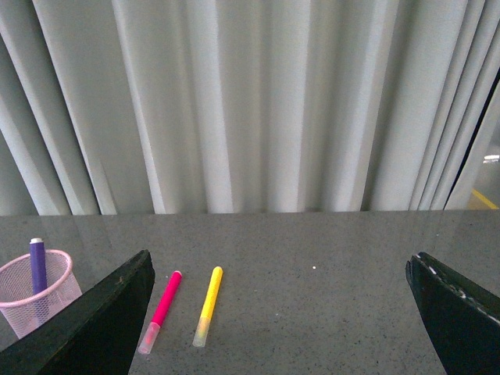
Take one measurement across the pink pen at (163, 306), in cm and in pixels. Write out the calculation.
Physical span ≈ 13.1 cm
Edges: (143, 353), (179, 271)
Apparent span = √((179 - 143)² + (353 - 271)²) = 90 px
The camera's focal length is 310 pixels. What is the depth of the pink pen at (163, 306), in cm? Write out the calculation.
Distance from the camera = focal length × physical span / apparent span = 310 × 13.1 / 90 = 45.1 cm
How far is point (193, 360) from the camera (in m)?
0.37
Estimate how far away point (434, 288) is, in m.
0.09
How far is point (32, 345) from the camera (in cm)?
6.1
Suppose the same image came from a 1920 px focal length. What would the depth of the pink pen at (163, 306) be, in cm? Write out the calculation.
Distance from the camera = focal length × physical span / apparent span = 1920 × 13.1 / 90 = 279.5 cm
